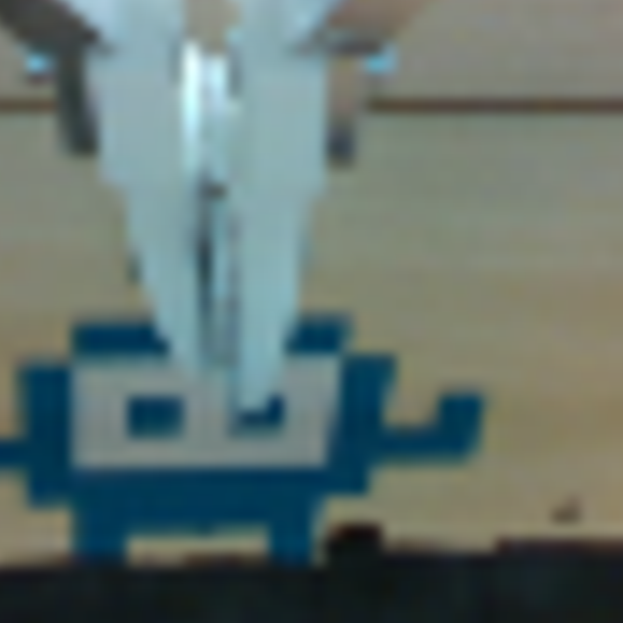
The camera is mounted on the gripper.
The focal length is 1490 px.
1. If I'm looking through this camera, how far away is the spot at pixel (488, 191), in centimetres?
20.7 centimetres
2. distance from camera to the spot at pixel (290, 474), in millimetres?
241 millimetres
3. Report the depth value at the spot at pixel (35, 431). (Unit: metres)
0.227 metres
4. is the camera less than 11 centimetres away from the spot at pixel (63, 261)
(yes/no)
no
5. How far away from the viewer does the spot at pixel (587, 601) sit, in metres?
0.161 metres
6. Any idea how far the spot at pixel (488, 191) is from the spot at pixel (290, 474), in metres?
0.062 metres
